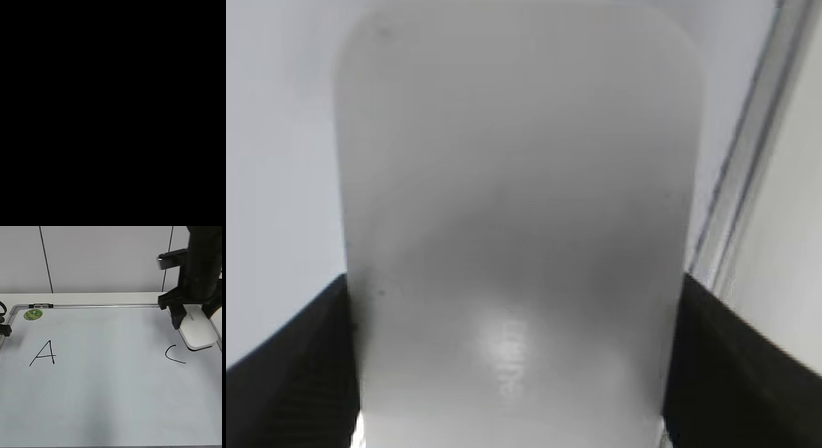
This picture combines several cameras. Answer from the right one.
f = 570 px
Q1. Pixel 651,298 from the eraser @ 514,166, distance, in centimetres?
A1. Best guess: 3.7 cm.

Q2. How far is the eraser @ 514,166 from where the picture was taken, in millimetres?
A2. Around 101 mm.

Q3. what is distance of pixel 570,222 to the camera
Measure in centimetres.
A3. Its depth is about 10.5 cm.

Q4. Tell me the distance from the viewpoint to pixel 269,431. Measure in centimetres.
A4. Its depth is about 7.2 cm.

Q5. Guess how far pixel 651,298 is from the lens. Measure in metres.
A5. Its depth is about 0.110 m.

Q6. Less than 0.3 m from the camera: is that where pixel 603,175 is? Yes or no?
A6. yes

